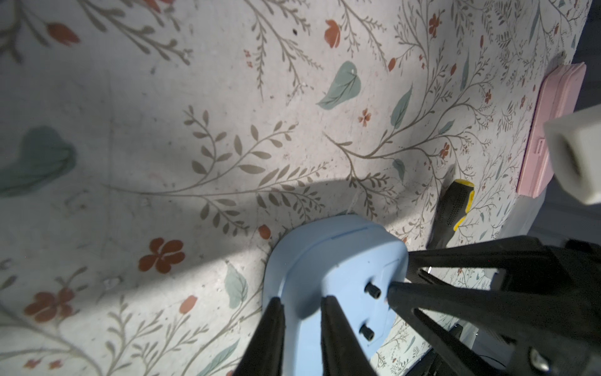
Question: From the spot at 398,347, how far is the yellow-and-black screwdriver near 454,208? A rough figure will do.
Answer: That's roughly 19 cm.

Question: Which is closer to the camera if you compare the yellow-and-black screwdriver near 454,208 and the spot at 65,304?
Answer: That's the spot at 65,304.

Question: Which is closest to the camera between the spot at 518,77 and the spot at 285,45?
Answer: The spot at 285,45 is in front.

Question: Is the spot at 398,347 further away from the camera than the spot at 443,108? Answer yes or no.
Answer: Yes.

